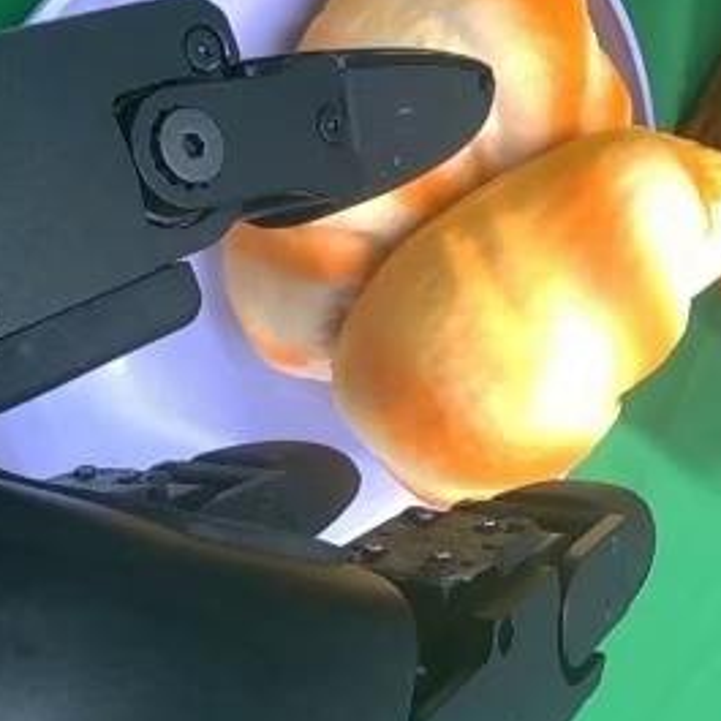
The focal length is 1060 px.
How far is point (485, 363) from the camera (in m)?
0.194
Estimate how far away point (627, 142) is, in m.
0.197
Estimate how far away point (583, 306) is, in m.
0.196
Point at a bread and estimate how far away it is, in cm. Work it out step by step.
Pixel: (491, 346)
Edge pixels: (454, 208), (631, 385)
Size in the image = √((631 - 454)² + (385 - 208)²) = 250 px
Actual size ≈ 5.0 cm
Depth = focal length × actual size / size in the image = 1060 × 5.0 / 250 = 21.2 cm
